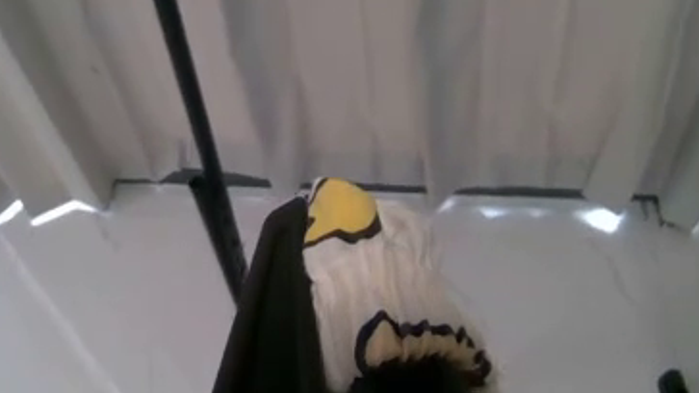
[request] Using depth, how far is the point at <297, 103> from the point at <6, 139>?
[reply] 0.78 m.
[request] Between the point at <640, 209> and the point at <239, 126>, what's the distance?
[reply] 0.98 m.
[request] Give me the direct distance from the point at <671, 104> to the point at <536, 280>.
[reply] 0.45 m.
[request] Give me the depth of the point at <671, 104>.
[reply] 1.39 m.
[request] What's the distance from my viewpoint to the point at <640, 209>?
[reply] 1.59 m.
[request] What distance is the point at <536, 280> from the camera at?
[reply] 1.47 m.
